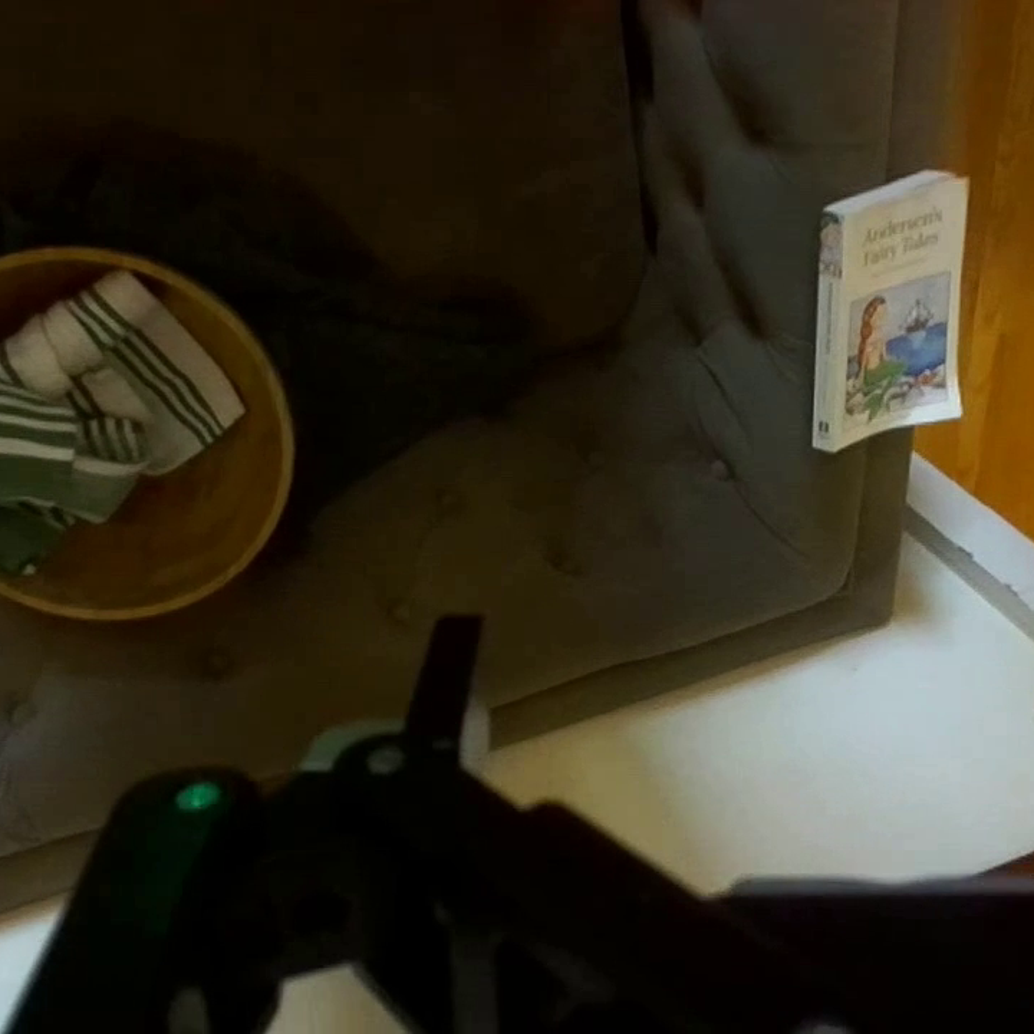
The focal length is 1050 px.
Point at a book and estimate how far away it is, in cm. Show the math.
Location: (893, 308)
Edge pixels: (885, 433), (892, 181)
Apparent size = √((892 − 885)² + (433 − 181)²) = 252 px
Physical size ≈ 20.9 cm
Depth = focal length × physical size / apparent size = 1050 × 20.9 / 252 = 87.1 cm
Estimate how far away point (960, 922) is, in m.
0.093
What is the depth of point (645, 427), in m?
1.044
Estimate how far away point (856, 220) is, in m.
0.779
